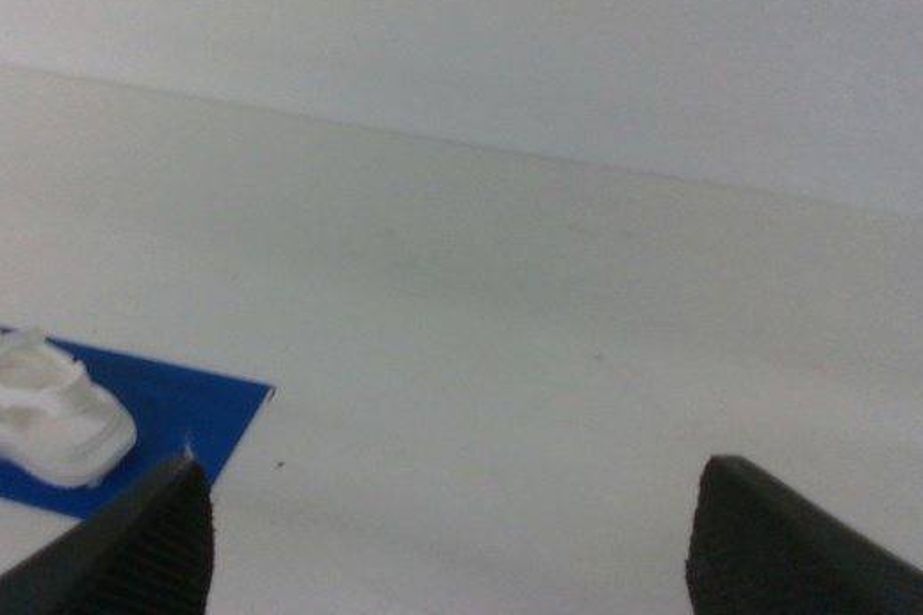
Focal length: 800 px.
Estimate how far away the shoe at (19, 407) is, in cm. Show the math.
Real size ≈ 5.6 cm
Edges: (0, 457), (46, 339)
Size in the image = √((46 - 0)² + (457 - 339)²) = 127 px
Distance from the camera = focal length · real size / size in the image = 800 · 5.6 / 127 = 35.3 cm
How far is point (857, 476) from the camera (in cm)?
38.7
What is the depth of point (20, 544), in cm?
34.7
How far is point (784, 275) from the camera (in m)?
0.517
